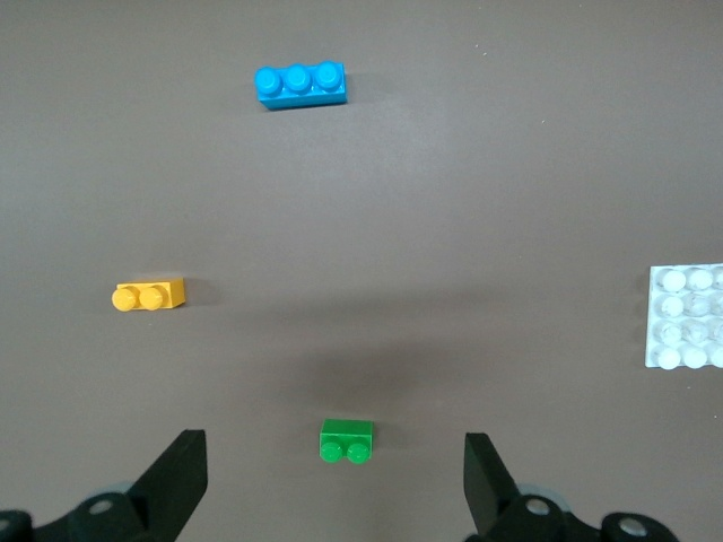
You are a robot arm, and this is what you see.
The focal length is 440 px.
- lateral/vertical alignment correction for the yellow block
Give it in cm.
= 22.1 to the left, 1.3 up
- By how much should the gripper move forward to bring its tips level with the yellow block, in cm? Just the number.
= 32.9
